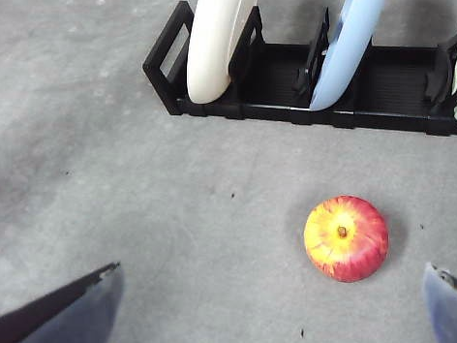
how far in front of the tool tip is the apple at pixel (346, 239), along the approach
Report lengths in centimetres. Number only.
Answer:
20.2
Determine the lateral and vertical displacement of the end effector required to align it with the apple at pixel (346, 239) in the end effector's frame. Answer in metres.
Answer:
0.052 to the right, 0.094 down
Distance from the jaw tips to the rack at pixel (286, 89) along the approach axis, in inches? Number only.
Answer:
16.7
